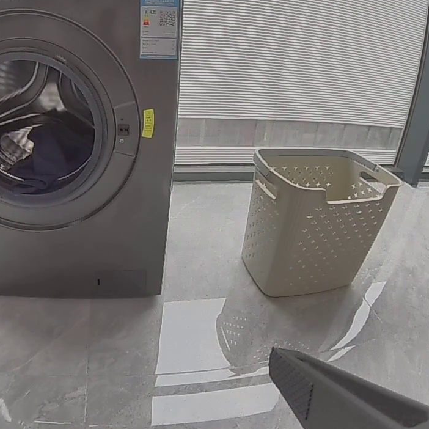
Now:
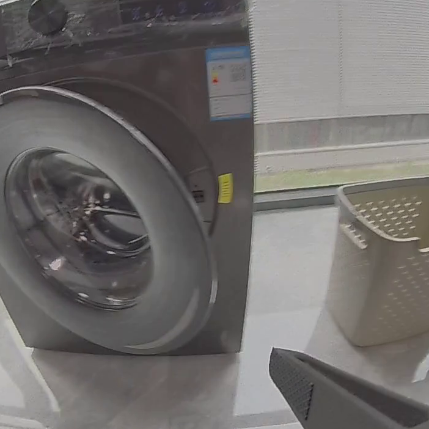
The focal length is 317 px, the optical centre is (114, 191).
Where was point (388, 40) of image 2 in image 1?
[318, 36]
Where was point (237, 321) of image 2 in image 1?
[156, 262]
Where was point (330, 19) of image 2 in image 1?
[266, 9]
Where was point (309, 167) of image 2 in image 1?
[235, 145]
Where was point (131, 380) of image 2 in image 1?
[54, 320]
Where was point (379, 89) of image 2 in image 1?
[306, 79]
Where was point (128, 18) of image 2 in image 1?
out of view
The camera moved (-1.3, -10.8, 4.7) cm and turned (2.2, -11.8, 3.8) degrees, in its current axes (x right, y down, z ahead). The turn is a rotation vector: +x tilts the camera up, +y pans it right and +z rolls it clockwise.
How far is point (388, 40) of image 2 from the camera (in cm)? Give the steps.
In image 1: (318, 36)
Lens distortion: too large to triangulate
Depth by eye ≈ 95.4 cm
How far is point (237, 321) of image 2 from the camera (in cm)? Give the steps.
In image 1: (156, 262)
Lens distortion: too large to triangulate
Depth by eye ≈ 66.1 cm
